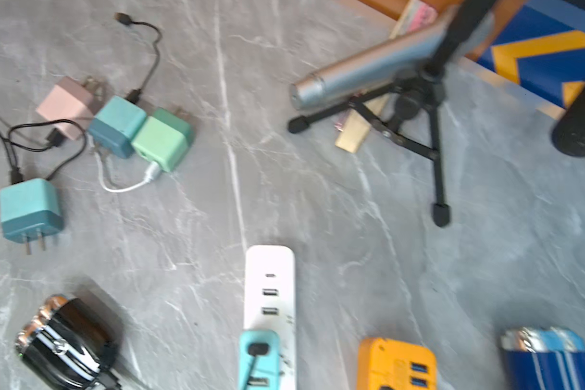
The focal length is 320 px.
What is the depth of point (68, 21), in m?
0.386
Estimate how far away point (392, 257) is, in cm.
30.0
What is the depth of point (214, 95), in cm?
35.4
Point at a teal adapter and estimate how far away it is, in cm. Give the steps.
Position in the image: (31, 214)
Endpoints: (21, 182), (36, 239)
Size in the image = √((36 − 21)² + (239 − 182)²) = 59 px
True size ≈ 5.0 cm
Distance from the camera = focal length × true size ÷ size in the image = 320 × 5.0 ÷ 59 = 27.1 cm
